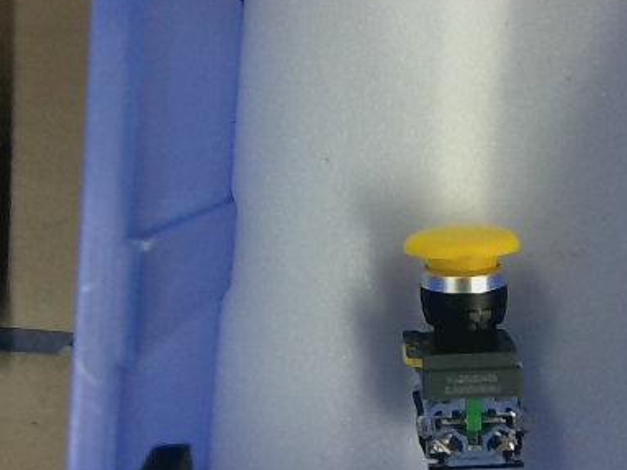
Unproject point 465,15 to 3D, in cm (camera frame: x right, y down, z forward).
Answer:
(5.5, -7.9, 26.9)

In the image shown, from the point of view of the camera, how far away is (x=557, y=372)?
0.917 ft

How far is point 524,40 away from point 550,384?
0.126 metres

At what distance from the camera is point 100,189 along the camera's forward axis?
175mm

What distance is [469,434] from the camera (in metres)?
0.254

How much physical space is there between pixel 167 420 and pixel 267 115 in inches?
4.43

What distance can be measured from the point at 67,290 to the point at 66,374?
35 mm

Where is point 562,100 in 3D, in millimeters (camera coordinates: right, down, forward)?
(90, -49, 269)

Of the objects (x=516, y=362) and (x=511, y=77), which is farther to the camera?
(x=511, y=77)

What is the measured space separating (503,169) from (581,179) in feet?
0.094

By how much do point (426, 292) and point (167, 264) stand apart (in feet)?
0.303

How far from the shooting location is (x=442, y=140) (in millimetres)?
274

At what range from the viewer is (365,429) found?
287 millimetres

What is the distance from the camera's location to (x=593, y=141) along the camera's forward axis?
269 mm

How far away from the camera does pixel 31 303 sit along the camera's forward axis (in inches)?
12.86

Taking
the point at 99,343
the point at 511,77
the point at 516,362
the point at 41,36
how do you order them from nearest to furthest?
the point at 99,343 < the point at 516,362 < the point at 511,77 < the point at 41,36

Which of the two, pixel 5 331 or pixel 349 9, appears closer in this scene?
pixel 349 9

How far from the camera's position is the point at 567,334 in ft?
0.911

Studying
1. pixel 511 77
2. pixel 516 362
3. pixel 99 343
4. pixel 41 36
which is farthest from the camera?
pixel 41 36

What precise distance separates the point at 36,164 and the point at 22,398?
3.89 inches

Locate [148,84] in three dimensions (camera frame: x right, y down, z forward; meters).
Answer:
(-0.039, -0.036, 0.181)

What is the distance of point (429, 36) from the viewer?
27.1 centimetres

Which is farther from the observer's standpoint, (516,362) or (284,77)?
(284,77)
